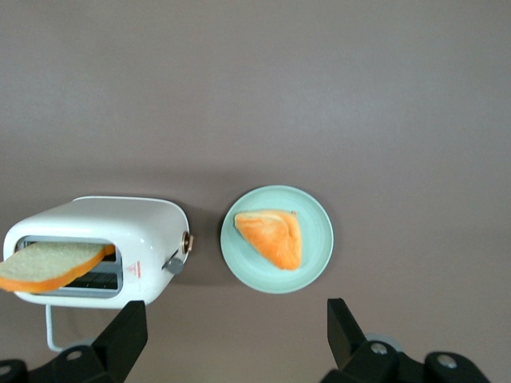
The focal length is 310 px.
- How far off are the gripper fingertips from the green plate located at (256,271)?
a. 17 inches
b. 29 inches
- a
- Can you tell how far the toaster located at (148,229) is from the camera?
a. 36 inches
b. 17 inches
c. 76 inches
d. 161 inches
- b
- What's the lateral misalignment of the toaster relative to the jaws?
a. 6 inches right
b. 6 inches left
- b
